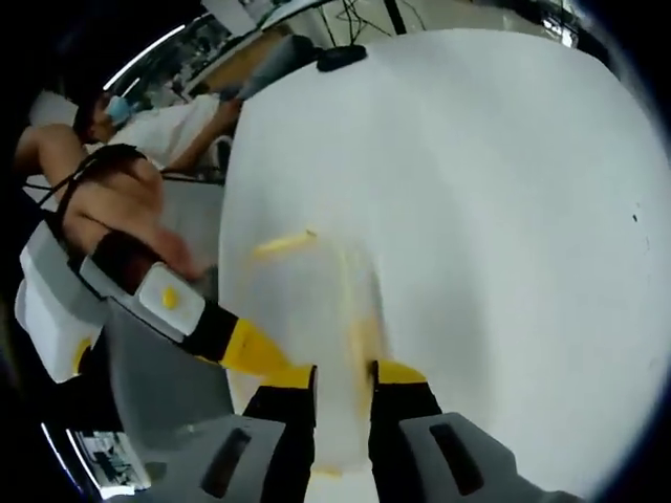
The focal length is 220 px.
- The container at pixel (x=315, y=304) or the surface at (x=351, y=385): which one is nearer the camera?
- the surface at (x=351, y=385)
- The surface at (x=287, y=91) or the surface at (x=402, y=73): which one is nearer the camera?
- the surface at (x=402, y=73)
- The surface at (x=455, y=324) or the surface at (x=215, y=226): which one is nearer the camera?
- the surface at (x=455, y=324)
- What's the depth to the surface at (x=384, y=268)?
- 200 mm
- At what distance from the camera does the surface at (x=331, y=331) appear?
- 206 mm
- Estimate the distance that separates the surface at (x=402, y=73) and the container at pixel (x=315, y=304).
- 359 mm
